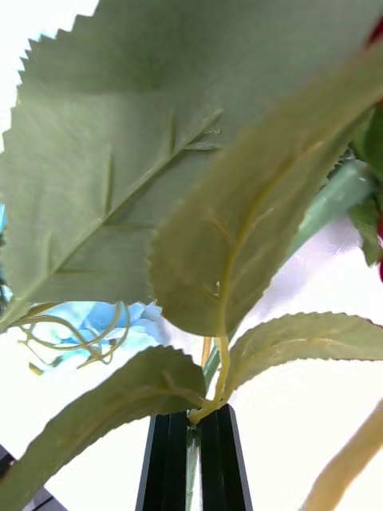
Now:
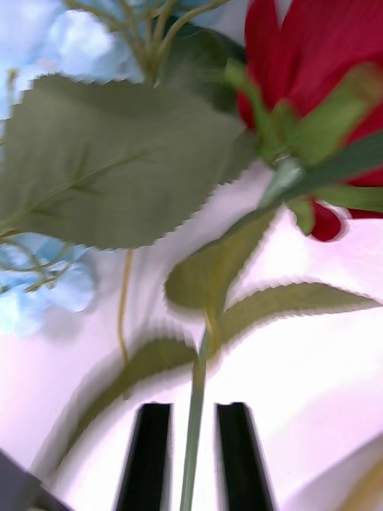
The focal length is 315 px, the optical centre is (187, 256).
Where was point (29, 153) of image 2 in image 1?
[48, 190]
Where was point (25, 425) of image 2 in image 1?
[106, 499]
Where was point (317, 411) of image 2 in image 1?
out of view
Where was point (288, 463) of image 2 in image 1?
out of view
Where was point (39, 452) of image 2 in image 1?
out of view
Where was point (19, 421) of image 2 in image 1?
[100, 494]
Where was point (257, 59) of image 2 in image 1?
out of view
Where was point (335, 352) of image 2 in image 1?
out of view
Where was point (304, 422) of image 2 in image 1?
out of view
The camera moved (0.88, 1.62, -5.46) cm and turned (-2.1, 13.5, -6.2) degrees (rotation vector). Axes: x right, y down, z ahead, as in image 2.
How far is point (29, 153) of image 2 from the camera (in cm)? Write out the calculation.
Same point in image 1: (48, 190)
Lens distortion: small
Without the rotation = (48, 190) rotated by (2.1, -13.5, 6.2) degrees = (-44, 146)
Parallax in x = -44 - 29 = -73 px
Pixels from centre = -44 - 187 = -231 px
Depth = (focal length * move right - pixels from centre * move ahead) / parallax = (315 * 0.88 - (-231) * (-5.46)) / (-73) = (277.2 - 1261.26) / (-73) = -984.06 / (-73) = 13.5 cm
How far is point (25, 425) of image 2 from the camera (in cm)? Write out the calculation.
Same point in image 1: (106, 499)
Lens distortion: too large to triangulate
Estimated depth: about 27.0 cm
